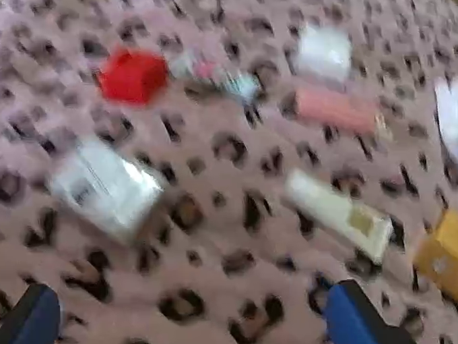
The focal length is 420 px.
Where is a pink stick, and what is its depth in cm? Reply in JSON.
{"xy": [334, 108], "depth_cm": 39.9}
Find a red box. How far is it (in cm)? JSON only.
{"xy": [131, 75], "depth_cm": 38.9}
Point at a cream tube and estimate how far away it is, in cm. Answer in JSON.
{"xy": [336, 212], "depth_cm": 34.4}
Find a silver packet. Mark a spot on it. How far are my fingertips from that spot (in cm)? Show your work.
Where the fingertips would meet: at (193, 284), depth: about 13.1 cm
Silver packet: at (108, 185), depth: about 31.8 cm
Ahead = object depth - fingertip depth = 31.8 - 13.1 = 18.7 cm
Right of the fingertips: about -6.6 cm
Down from the fingertips: about -2.7 cm
Total distance = sqrt(ahead^2 + right^2 + down^2) = sqrt(18.7^2 + (-6.6)^2 + (-2.7)^2) = 20.0 cm
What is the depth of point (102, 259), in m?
0.324
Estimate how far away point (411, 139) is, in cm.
40.6
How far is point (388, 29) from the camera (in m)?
0.544
